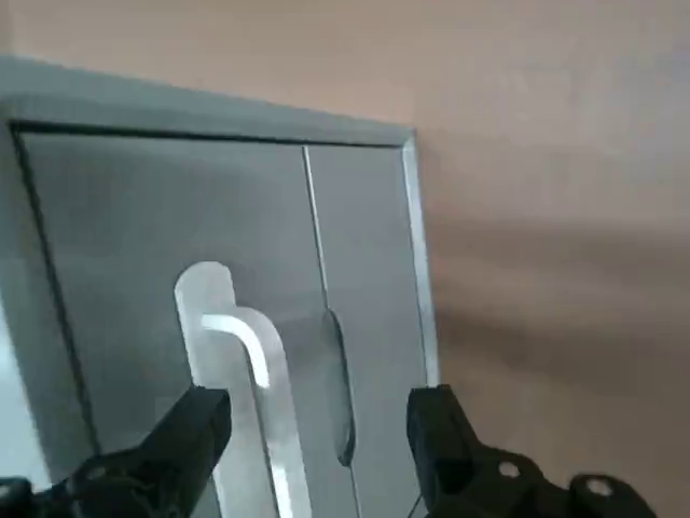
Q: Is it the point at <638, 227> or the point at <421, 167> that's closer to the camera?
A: point at <638, 227>
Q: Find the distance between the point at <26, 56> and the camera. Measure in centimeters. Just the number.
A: 64.8
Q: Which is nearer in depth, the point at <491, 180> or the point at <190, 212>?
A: point at <190, 212>
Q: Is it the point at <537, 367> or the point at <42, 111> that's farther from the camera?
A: point at <537, 367>
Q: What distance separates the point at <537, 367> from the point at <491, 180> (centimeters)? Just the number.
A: 16.9
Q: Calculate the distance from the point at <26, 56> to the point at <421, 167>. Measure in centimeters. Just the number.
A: 67.2
